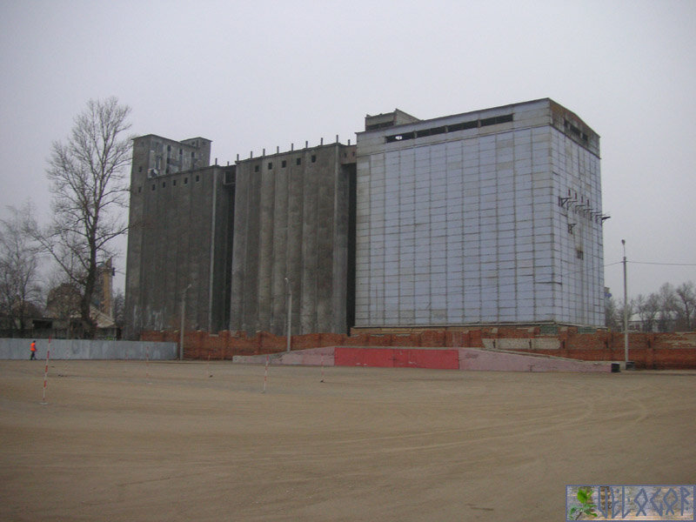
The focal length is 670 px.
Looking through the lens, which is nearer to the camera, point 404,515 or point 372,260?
point 404,515

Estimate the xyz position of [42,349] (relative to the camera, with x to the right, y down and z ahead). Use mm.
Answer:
(-27276, 7876, 59719)

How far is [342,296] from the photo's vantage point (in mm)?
73500

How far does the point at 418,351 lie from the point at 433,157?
25998mm

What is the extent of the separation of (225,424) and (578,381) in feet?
68.7

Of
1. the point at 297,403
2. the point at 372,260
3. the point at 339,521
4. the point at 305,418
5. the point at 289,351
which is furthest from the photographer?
the point at 372,260

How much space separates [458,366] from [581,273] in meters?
25.5

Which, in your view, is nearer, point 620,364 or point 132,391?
point 132,391

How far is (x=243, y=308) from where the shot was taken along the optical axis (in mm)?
79375

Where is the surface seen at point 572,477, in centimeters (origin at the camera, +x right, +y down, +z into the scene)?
(299, 288, 891)

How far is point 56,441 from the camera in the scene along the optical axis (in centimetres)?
1123

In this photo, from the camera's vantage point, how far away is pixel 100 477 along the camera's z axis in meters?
8.70

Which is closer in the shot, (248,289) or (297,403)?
(297,403)

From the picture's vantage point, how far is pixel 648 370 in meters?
44.0

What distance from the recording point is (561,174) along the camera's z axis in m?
62.7

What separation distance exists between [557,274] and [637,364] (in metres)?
16.5

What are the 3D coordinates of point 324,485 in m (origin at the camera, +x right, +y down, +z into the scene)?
(-0.30, 2.84, 8.45)

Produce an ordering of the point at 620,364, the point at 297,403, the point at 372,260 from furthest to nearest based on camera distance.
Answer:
the point at 372,260 → the point at 620,364 → the point at 297,403

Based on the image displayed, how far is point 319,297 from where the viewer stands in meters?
72.8

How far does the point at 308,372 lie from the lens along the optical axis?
40.7m

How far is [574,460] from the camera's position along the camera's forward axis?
10.1 m

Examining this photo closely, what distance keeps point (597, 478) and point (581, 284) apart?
5985 cm

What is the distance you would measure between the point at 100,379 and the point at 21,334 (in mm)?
56018
